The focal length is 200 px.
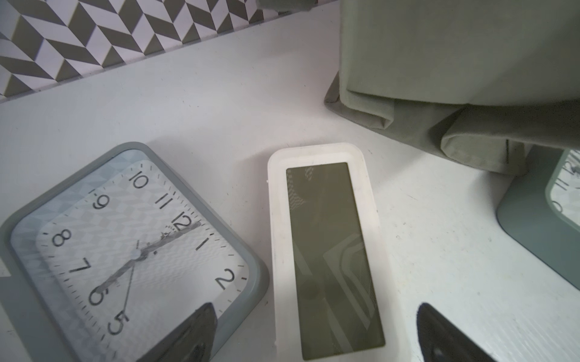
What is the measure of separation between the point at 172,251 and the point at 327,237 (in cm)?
11.7

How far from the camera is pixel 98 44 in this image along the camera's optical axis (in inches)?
10.03

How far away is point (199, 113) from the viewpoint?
23.0cm

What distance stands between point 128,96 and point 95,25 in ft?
0.30

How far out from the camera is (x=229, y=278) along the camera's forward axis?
0.474ft

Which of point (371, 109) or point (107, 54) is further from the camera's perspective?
point (107, 54)

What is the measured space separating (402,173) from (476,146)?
0.08 metres

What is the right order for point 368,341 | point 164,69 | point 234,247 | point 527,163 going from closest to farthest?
point 368,341 < point 234,247 < point 527,163 < point 164,69

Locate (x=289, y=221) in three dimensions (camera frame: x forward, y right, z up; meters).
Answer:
(0.130, -0.005, -0.022)

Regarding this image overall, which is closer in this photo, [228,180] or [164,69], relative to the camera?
[228,180]

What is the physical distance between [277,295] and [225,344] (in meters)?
0.06

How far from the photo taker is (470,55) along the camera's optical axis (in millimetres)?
114

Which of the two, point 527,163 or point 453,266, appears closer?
point 453,266

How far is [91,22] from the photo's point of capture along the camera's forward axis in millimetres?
241

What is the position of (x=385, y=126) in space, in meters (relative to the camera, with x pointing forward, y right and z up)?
(0.208, 0.090, 0.056)

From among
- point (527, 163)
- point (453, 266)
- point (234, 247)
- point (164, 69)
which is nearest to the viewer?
point (234, 247)

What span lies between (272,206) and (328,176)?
45mm

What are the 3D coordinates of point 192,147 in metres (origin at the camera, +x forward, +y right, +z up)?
(0.208, -0.107, 0.037)

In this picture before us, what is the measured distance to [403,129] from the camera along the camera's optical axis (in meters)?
0.21

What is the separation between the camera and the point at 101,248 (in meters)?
0.15

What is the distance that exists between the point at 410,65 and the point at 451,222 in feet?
0.44

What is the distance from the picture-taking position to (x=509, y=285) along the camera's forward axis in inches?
6.48

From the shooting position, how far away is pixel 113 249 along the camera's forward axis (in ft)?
0.50
